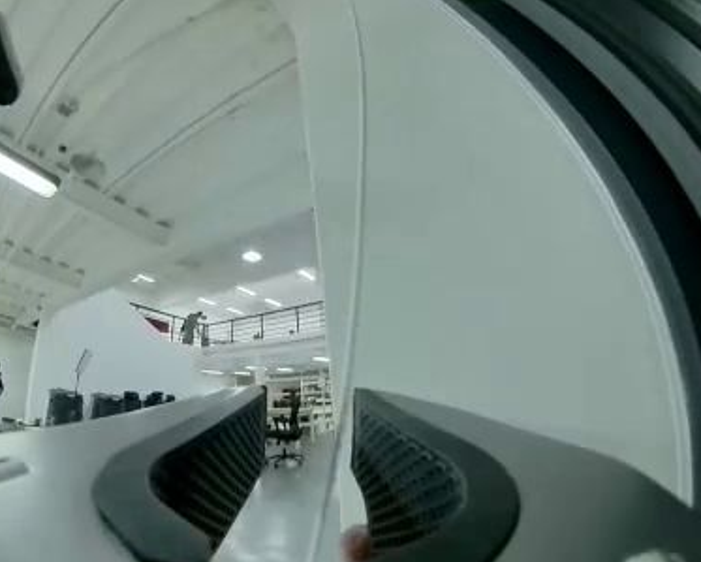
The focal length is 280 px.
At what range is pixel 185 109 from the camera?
117.5 centimetres

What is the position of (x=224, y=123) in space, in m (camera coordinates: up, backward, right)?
(0.869, -1.313, -0.677)

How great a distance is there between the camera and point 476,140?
0.221 meters

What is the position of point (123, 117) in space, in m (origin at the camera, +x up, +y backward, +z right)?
(0.885, -1.091, -1.220)

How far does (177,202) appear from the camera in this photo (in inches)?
71.63

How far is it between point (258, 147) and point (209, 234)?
2.519 feet

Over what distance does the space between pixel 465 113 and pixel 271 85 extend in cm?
133.7

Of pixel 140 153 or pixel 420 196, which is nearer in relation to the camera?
pixel 420 196

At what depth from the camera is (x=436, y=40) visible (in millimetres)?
261

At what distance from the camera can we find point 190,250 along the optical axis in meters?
2.037

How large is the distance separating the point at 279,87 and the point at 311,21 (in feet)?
3.190

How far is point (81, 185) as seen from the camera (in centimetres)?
136.5

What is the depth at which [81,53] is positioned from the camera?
2.281ft

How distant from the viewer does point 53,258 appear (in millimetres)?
2136

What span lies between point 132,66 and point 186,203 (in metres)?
1.106

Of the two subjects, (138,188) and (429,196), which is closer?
(429,196)

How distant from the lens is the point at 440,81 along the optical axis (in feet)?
0.810

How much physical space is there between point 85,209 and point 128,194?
0.336m

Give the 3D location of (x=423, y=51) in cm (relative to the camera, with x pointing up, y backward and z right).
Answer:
(25.9, -26.5, 9.3)

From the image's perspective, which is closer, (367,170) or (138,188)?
(367,170)

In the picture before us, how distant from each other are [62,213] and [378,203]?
2756mm

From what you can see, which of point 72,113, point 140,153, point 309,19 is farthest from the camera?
point 140,153

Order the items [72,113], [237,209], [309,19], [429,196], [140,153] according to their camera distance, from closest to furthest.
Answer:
[429,196]
[309,19]
[72,113]
[140,153]
[237,209]
